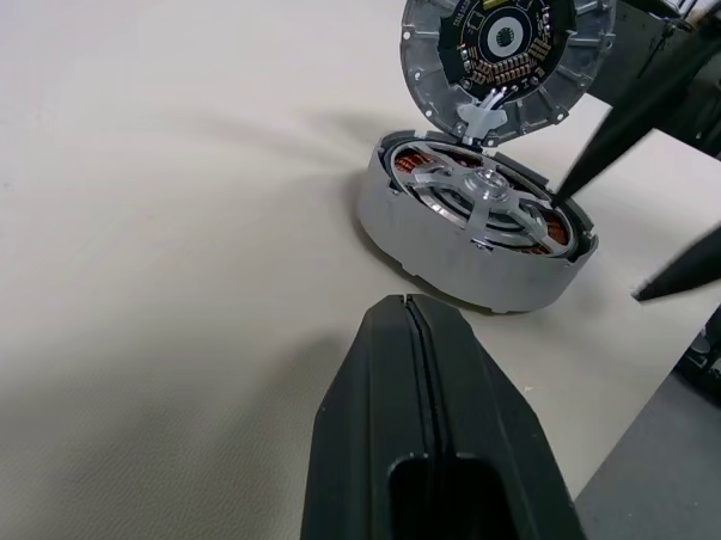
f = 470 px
[request] Camera distance of the spot at (493, 208)? Use a full sentence.
[reply] The photo places the spot at (493, 208) at a depth of 17.4 centimetres.
[request] Camera distance of the spot at (222, 455)? Use a full sentence.
[reply] The photo places the spot at (222, 455) at a depth of 10.0 centimetres.
[request] Camera distance of the spot at (230, 526)? Use a full sentence.
[reply] The photo places the spot at (230, 526) at a depth of 9.0 centimetres.
[request] Camera distance of the spot at (466, 121)? Use a full sentence.
[reply] The photo places the spot at (466, 121) at a depth of 20.6 centimetres.
[request] Camera distance of the spot at (421, 347)? Use a full sentence.
[reply] The photo places the spot at (421, 347) at a depth of 7.3 centimetres.
